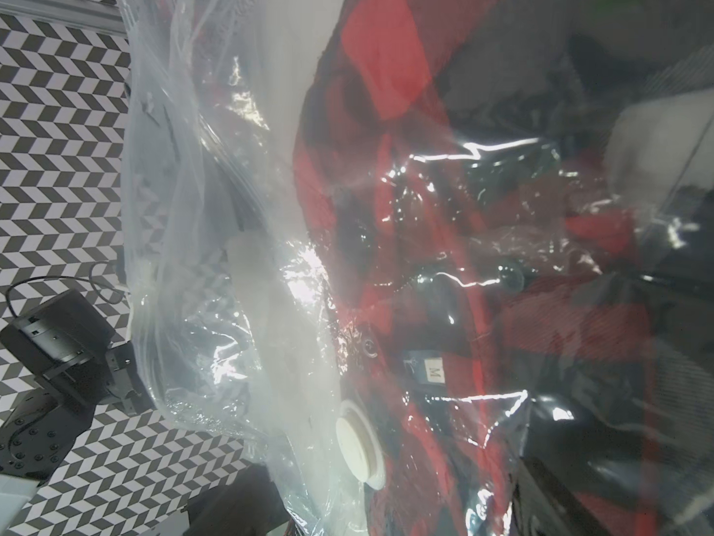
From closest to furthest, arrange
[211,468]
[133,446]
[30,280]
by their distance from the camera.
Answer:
[30,280] → [133,446] → [211,468]

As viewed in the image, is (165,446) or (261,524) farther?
(165,446)

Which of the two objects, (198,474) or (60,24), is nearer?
(60,24)

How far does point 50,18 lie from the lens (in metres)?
0.545

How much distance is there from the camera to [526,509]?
0.079 m

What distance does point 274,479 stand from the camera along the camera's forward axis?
28.7 cm

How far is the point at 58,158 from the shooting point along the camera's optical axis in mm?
565

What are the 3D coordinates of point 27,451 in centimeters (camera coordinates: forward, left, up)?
(32.4, 33.6, -17.4)

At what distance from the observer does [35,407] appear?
328 millimetres

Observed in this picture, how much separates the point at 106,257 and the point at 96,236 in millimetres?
39

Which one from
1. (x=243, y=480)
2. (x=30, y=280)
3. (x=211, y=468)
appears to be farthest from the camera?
(x=211, y=468)

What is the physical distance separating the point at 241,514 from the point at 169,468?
0.841m

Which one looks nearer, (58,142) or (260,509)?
(260,509)

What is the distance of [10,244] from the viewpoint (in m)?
0.535

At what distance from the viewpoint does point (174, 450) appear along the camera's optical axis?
0.722 m

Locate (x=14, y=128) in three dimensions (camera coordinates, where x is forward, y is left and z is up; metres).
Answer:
(0.529, 0.547, 0.207)

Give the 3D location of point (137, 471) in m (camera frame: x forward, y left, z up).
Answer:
(0.674, 0.465, -0.402)

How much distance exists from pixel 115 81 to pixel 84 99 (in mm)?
61

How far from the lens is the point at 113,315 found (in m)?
0.625

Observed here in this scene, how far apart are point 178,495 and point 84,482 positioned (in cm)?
19.8

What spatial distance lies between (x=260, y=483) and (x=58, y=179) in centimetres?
71.3

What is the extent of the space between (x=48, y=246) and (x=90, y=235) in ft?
0.201

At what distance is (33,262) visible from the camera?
0.557 m
